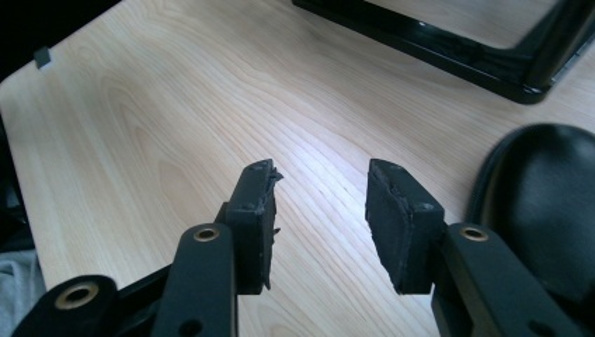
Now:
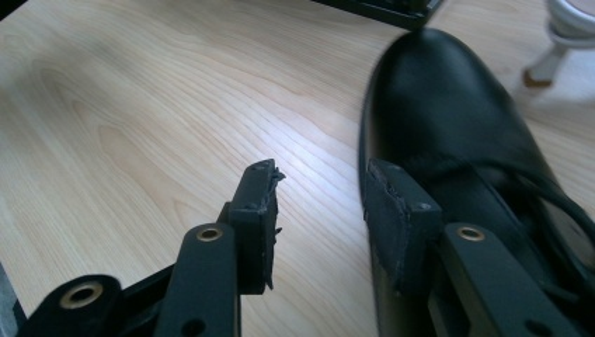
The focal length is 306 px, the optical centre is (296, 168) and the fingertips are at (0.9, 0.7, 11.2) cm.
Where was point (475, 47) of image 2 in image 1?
out of view
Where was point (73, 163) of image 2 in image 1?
[130, 199]
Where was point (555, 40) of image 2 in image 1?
out of view
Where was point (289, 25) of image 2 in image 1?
[375, 78]
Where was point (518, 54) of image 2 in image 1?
out of view
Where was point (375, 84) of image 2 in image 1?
[497, 175]
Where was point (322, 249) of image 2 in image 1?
out of view
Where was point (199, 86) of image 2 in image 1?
[270, 133]
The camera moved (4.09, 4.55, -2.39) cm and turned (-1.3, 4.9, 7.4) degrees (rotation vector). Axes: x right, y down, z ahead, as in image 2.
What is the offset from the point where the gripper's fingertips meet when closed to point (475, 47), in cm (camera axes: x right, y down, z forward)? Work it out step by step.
Match in image 1: out of view, so can't triangulate
Depth ~ 23.3 cm
Right of the camera = (x - centre x) * depth / focal length = (475 - 296) * 23.3 / 306 = 13.6 cm
Down from the camera = (y - centre y) * depth / focal length = (47 - 168) * 23.3 / 306 = -9.2 cm
From the fingertips = (right, down, depth) - fingertips = (13.6, -9.2, 23.3) - (0.9, 0.7, 11.2) = (12.7, -9.9, 12.1) cm
Would the fingertips close on that exact spot? no
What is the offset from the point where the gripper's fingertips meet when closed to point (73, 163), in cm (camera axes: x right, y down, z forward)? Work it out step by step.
Match in image 1: (130, 199)
Lens distortion: small
Corrected for the turn = (130, 199) rotated by (1.3, -4.9, -7.4) degrees = (100, 217)
Disparity in y = 217 - 163 = 54 px
Pixels from centre = 217 - 168 = 49 px
Depth = (focal length * move down - pixels from centre * move ahead) / disparity = (306 * 4.55 - 49 * (-2.39)) / 54 = (1392.3 - (-117.11)) / 54 = 1509.41 / 54 = 28.0 cm
Right of the camera ~ -20.6 cm
Down from the camera ~ -0.4 cm
From the fingertips = (right, down, depth) - fingertips = (-20.6, -0.4, 28.0) - (0.9, 0.7, 11.2) = (-21.5, -1.1, 16.8) cm
Would the fingertips close on that exact spot? no
